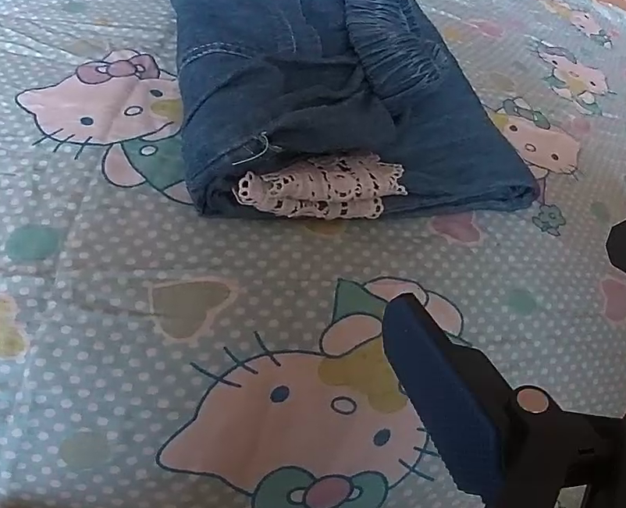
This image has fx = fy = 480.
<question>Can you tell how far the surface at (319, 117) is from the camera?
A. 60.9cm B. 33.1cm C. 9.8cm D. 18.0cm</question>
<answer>D</answer>
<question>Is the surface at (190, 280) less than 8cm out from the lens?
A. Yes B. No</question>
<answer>B</answer>
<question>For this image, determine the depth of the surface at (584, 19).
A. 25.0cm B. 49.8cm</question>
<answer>B</answer>
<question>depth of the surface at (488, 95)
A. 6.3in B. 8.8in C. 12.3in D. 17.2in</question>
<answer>C</answer>
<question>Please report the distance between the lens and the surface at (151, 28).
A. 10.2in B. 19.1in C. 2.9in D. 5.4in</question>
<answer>A</answer>
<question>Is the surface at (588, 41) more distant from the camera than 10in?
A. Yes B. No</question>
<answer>A</answer>
